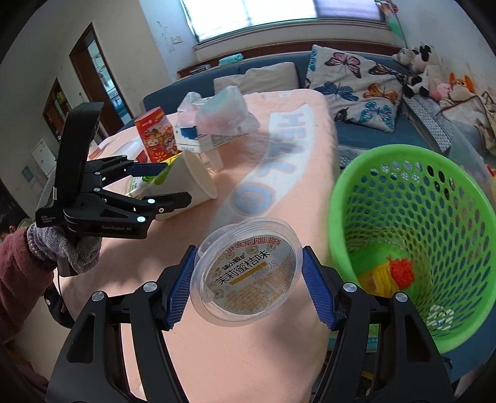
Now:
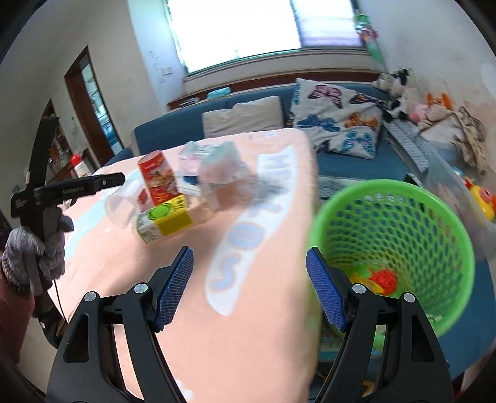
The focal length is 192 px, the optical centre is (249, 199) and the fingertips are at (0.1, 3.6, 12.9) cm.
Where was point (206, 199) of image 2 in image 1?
[207, 156]
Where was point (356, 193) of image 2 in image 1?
[379, 157]
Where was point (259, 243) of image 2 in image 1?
[267, 207]
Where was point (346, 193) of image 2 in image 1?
[368, 156]
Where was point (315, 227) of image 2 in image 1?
[335, 191]
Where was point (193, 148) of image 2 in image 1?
[194, 99]
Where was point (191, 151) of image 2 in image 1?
[191, 102]
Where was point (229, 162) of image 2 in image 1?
[233, 111]
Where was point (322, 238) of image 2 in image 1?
[341, 206]
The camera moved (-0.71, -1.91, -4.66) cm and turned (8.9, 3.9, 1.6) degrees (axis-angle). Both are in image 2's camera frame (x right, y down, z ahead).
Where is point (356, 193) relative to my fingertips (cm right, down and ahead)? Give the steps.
Same point in image 1: (379, 157)
Lens distortion: too large to triangulate
Depth ≈ 27.8 cm
Right of the camera ≈ 17.5 cm
Down from the camera ≈ -1.1 cm
From the fingertips = (right, down, depth) - fingertips = (17.5, -1.1, 27.8) - (0.1, 3.6, 12.9) = (17.4, -4.7, 14.9) cm
Would closing now pinch that exact spot? no
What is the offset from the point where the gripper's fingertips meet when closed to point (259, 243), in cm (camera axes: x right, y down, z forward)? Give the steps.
Same point in image 1: (267, 207)
Lens distortion: small
With the camera's turn undone = (267, 207) rotated by (-8.9, -3.9, -1.6) degrees = (255, 237)
Shift in y = 237 - 243 = -6 px, too small to triangulate
Depth ≈ 26.8 cm
Right of the camera = (x - centre x) × depth / focal length = (259 - 249) × 26.8 / 192 = 1.4 cm
Down from the camera = (y - centre y) × depth / focal length = (243 - 199) × 26.8 / 192 = 6.1 cm
From the fingertips = (right, down, depth) - fingertips = (1.4, 6.1, 26.8) - (0.1, 3.6, 12.9) = (1.3, 2.5, 13.9) cm
Would closing now pinch that exact spot? no
